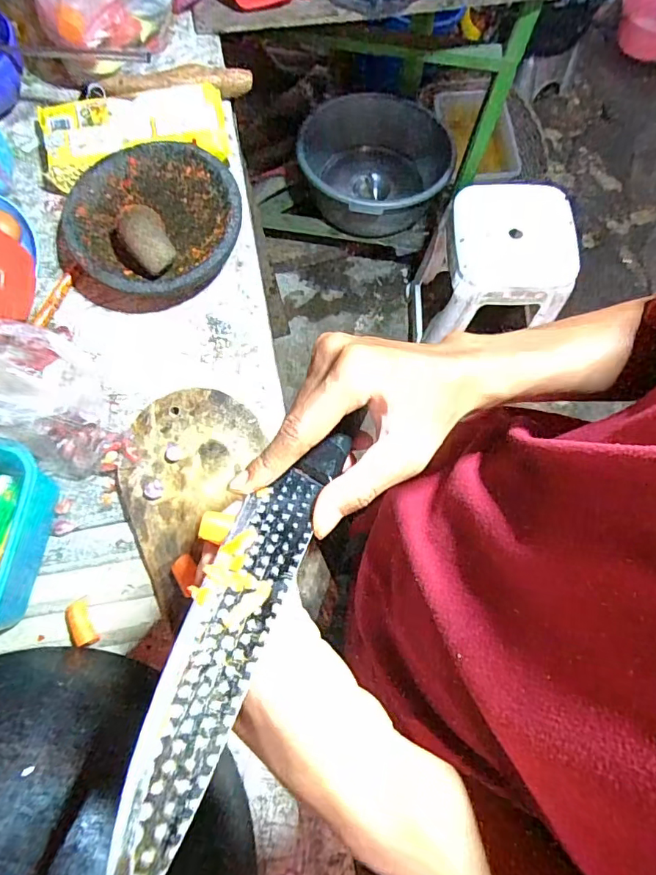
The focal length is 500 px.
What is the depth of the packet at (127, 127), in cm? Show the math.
Endpoints: (42, 154), (226, 122)
Physical size ≈ 24.7 cm
Apparent size = √((226 - 42)² + (154 - 122)²) = 187 px
Depth = focal length · physical size / apparent size = 500 · 24.7 / 187 = 66.0 cm
